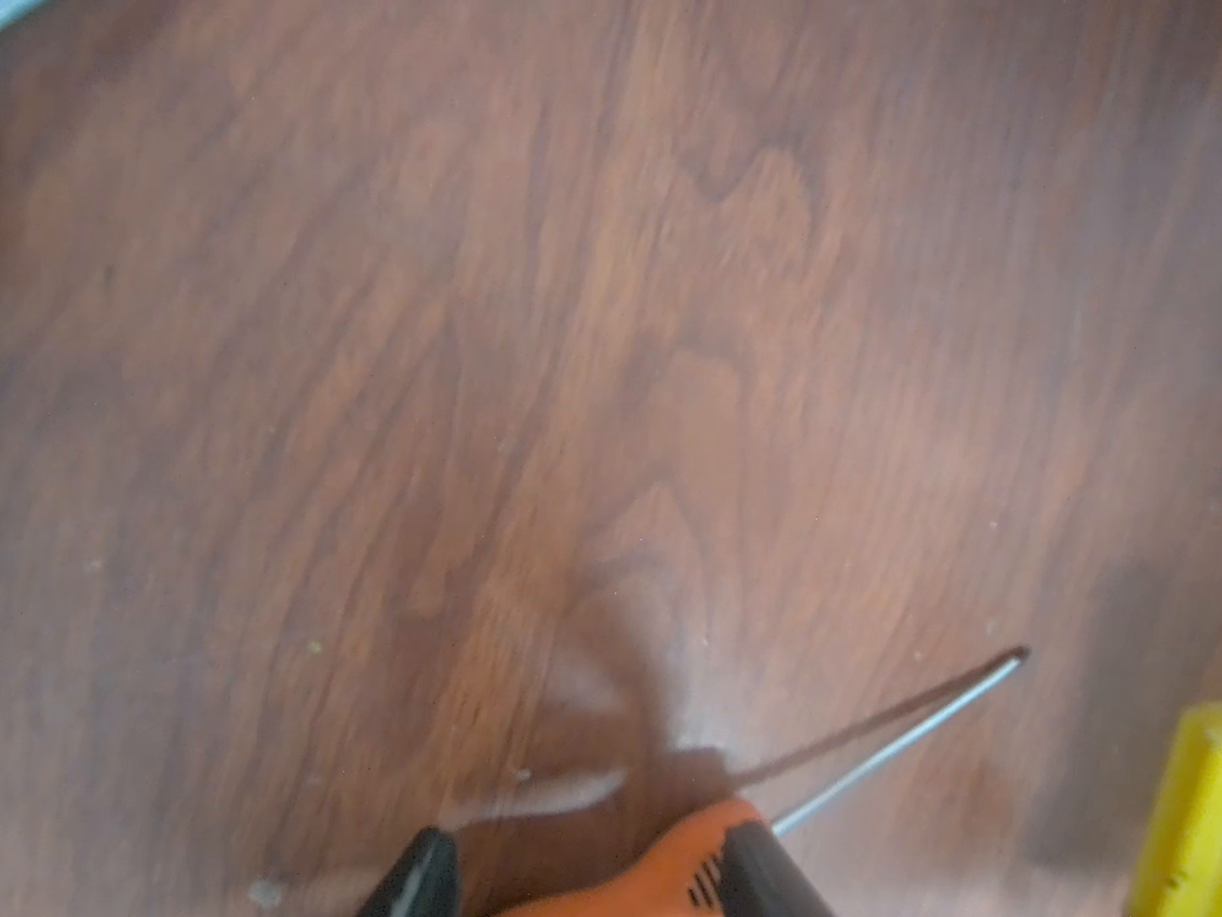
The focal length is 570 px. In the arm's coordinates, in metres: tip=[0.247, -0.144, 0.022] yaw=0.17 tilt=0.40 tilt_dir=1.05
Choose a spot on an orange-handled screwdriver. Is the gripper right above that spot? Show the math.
Orange-handled screwdriver: at (613, 911)
Where the gripper would land: (578, 798)
Gap right in the image ≈ 0.002 m
Gap up in the image ≈ -0.008 m
Image right, in the arm's axes = (cos(yaw), sin(yaw)) = (cos(0.17), sin(0.17)) = (0.986, 0.169)
Image up, in the arm's axes = (-sin(yaw), cos(yaw)) = (-0.169, 0.986)
Move = gap right * image right + gap up * image up = 0.002 * (0.986, 0.169) + (-0.008) * (-0.169, 0.986) = (0.003, -0.008) m
New position = tip + move = (0.247, -0.144) + (0.003, -0.008) = (0.250, -0.152) m
Length of the move = sqrt(0.003^2 + (-0.008)^2) = 0.009 m
Lined up (within 0.02 m)? 0.009 < 0.02, so yes
